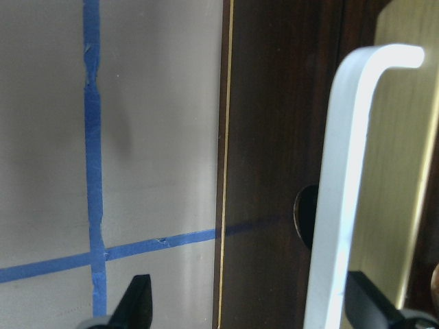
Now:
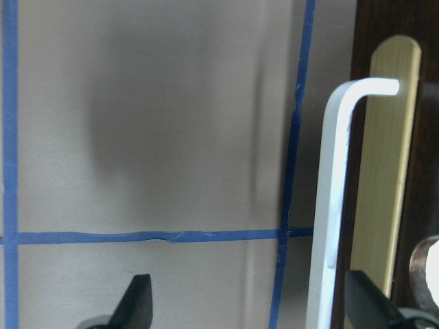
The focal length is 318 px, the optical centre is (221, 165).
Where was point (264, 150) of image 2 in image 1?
[41, 145]
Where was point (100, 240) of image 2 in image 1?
out of view
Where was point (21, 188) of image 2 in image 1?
out of view
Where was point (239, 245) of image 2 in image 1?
[22, 284]
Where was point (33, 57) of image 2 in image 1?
out of view
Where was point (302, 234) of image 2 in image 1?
[128, 252]
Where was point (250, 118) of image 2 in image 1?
[4, 97]
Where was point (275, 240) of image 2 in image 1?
[84, 267]
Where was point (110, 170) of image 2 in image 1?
out of view
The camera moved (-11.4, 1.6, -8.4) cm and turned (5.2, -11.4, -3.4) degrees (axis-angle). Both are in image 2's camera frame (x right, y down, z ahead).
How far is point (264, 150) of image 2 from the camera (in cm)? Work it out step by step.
Match in image 1: (41, 145)
Lens distortion: small
With the camera's turn undone = (41, 145) rotated by (-5.2, 11.4, 3.4) degrees = (118, 166)
Parallax in x = 118 - 264 = -146 px
Pixels from centre = 118 - 221 = -103 px
Depth = (focal length * move right - pixels from centre * move ahead) / parallax = (318 * (-11.4) - (-103) * (-8.4)) / (-146) = (-3625.2 - 865.2) / (-146) = -4490.4 / (-146) = 30.8 cm
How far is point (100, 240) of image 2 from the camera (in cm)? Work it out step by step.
Match in image 1: out of view, so can't triangulate
Estimated depth ≈ 27.4 cm
